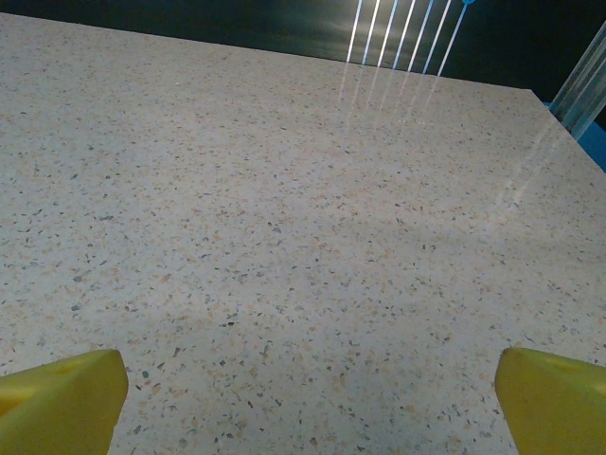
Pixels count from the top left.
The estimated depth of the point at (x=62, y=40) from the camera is 37 centimeters.
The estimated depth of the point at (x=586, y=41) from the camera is 41 centimeters.
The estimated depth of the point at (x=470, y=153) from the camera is 33 centimeters.
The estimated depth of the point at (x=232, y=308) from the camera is 19 centimeters.
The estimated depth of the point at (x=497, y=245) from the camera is 25 centimeters.
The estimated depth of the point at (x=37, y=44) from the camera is 36 centimeters.
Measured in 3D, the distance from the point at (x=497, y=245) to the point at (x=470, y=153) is 11 centimeters.
